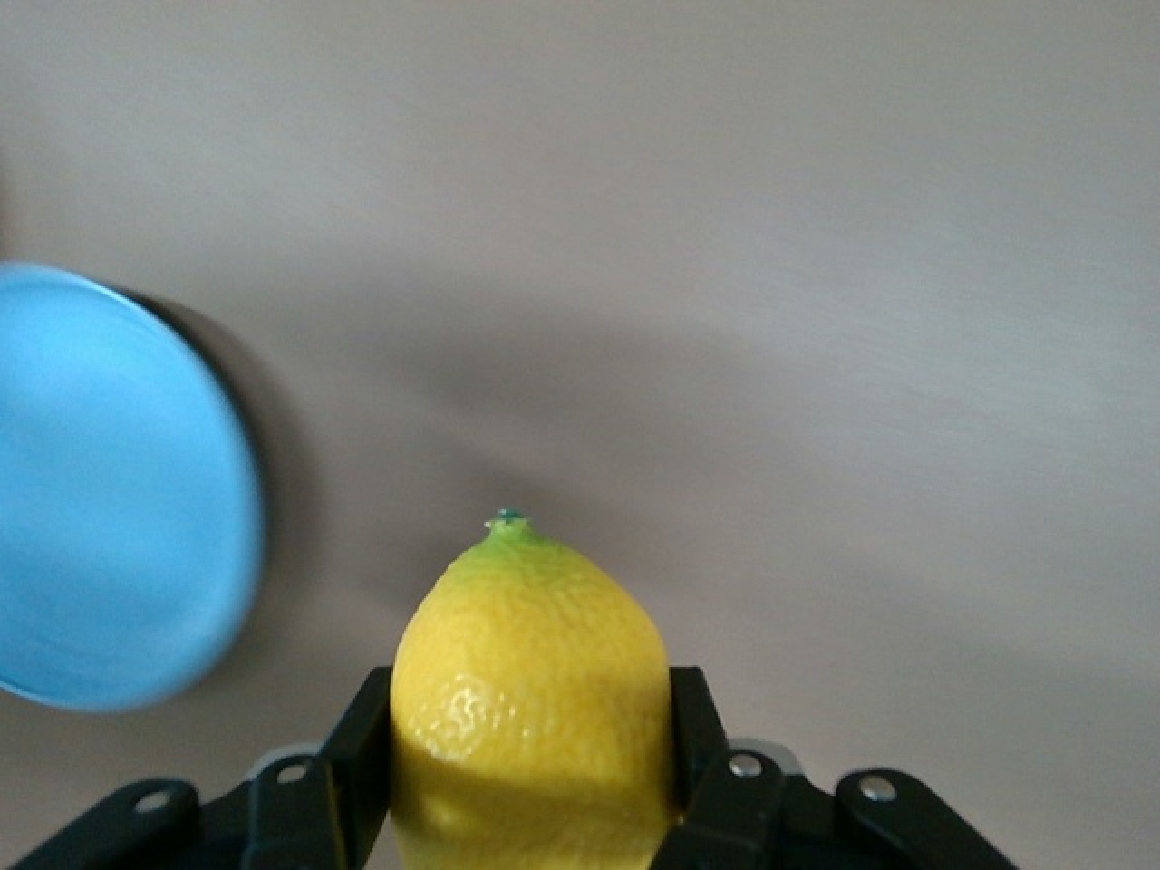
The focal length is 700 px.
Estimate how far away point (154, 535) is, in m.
0.316
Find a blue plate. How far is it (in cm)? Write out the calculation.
Position in the image: (131, 484)
Edges: (132, 299), (132, 705)
Size in pixels = 705 − 299 = 406 px
Physical size ≈ 18.2 cm
Depth = focal length × physical size ÷ size in pixels = 700 × 18.2 ÷ 406 = 31.4 cm
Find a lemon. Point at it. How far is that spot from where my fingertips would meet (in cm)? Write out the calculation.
Where the fingertips would meet: pixel (538, 693), depth ≈ 16.4 cm
Lemon: pixel (530, 687), depth ≈ 12.7 cm
Ahead = object depth − fingertip depth = 12.7 − 16.4 = -3.7 cm
Right of the fingertips ≈ 0.1 cm
Down from the fingertips ≈ -1.4 cm
Total distance = √(ahead² + right² + down²) = √((-3.7)² + 0.1² + (-1.4)²) = 4.0 cm
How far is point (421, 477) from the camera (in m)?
0.301
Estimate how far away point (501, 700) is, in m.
0.126
